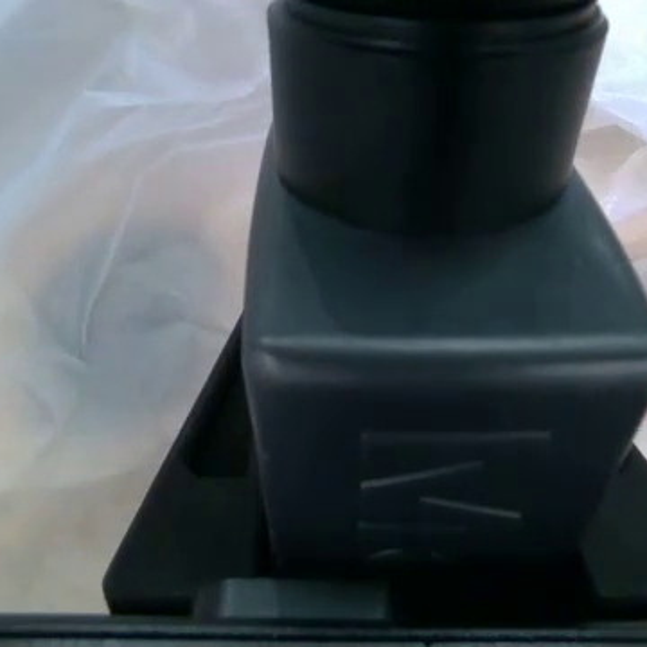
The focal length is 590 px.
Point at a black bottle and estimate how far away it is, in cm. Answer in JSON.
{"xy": [455, 342], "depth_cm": 5.0}
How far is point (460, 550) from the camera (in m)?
0.067
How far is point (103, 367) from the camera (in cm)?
13.9
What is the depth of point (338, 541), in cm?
6.5
